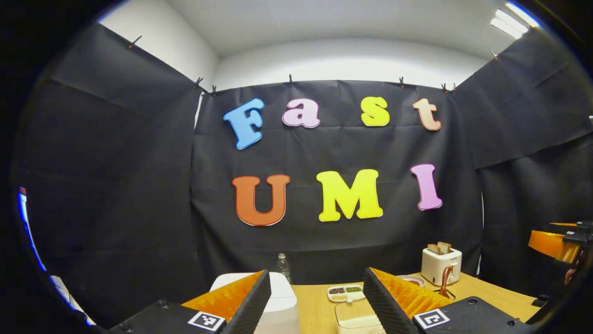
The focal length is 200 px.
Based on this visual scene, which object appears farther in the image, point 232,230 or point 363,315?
point 232,230

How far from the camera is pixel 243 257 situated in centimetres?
89.7

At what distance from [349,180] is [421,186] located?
39.7 centimetres

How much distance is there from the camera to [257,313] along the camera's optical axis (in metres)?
0.093

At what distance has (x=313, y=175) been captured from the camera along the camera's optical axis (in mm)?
1018

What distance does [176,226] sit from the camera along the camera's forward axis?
817mm

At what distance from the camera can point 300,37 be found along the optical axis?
1640 mm

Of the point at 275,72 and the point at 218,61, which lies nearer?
the point at 275,72

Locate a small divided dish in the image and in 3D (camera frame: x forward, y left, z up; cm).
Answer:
(346, 293), at (60.7, -17.8, -56.1)

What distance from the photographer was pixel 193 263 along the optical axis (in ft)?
2.680

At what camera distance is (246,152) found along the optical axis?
1085mm

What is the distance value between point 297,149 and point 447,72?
5.283 feet

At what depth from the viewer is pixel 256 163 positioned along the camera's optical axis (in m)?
1.062

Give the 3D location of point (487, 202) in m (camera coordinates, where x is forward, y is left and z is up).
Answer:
(0.677, -1.020, -0.185)

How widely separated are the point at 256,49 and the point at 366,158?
1.597 meters

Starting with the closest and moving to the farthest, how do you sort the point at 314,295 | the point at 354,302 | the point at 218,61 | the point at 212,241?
1. the point at 354,302
2. the point at 314,295
3. the point at 212,241
4. the point at 218,61

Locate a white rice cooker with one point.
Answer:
[277,316]

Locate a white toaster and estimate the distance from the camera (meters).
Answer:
(440, 264), 0.493 meters

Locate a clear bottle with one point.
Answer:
(282, 266)

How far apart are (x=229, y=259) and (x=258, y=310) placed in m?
0.986

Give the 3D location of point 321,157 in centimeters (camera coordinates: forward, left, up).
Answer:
(104.2, -13.3, 5.5)
